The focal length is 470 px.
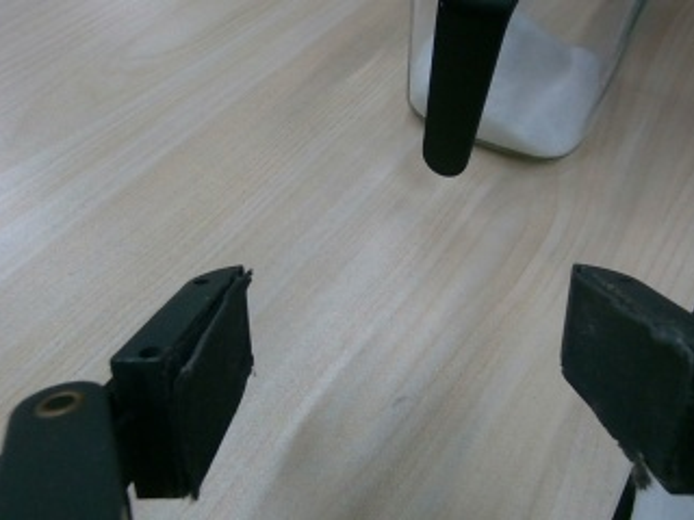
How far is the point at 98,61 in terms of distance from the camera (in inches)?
9.29

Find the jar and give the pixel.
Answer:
[530, 74]

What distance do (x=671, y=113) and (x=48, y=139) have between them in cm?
26.4

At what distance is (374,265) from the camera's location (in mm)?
161

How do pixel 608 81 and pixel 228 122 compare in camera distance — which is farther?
pixel 228 122

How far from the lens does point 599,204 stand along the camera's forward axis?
16.8 cm

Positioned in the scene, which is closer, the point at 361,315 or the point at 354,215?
the point at 361,315

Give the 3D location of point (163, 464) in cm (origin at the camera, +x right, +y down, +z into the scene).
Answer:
(-2.6, 3.0, 6.9)

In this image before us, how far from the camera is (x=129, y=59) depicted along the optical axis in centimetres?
23.5

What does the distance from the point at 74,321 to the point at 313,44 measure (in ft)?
0.538

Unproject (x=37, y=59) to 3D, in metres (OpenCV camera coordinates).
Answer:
(-0.153, -0.100, 0.240)

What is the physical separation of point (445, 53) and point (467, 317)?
7.8 cm

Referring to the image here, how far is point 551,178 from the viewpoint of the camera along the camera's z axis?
176 millimetres

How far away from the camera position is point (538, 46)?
0.141 metres

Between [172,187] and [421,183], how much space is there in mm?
97

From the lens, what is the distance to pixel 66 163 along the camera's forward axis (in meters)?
0.198

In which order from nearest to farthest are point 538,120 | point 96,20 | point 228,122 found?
point 538,120 → point 228,122 → point 96,20

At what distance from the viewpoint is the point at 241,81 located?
0.220m
